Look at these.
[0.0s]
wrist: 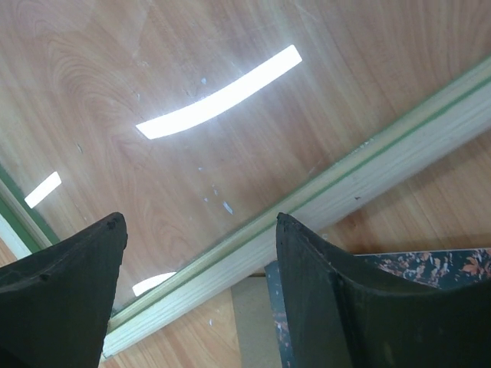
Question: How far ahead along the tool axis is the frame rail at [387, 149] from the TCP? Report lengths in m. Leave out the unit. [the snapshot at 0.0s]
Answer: 0.016

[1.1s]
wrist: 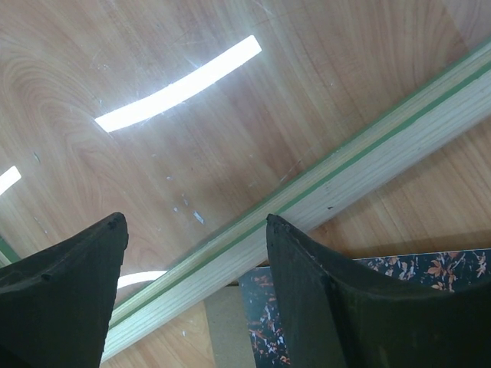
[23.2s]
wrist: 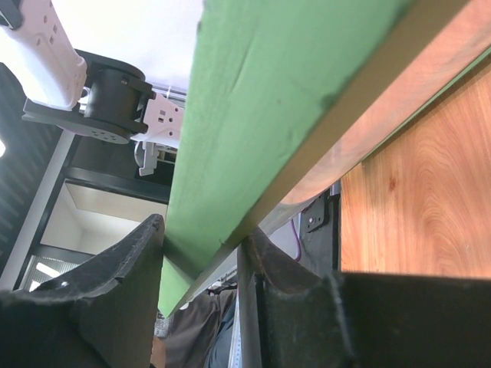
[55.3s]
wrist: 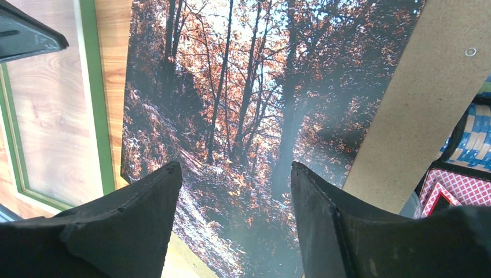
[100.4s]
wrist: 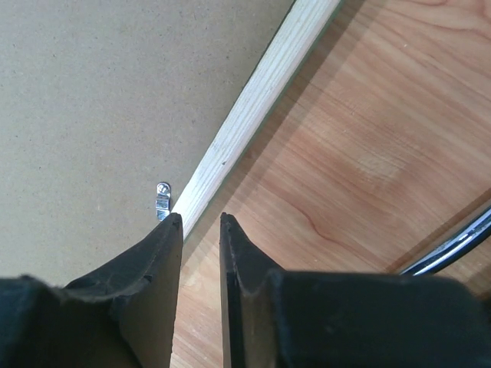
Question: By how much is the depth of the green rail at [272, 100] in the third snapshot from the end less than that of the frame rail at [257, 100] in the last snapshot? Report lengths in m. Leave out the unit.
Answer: 0.098

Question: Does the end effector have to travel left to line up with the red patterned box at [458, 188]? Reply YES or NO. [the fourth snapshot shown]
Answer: NO

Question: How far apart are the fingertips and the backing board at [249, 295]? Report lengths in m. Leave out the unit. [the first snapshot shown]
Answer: 0.072

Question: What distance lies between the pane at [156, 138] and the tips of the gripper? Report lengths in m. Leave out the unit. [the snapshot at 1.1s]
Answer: 0.053

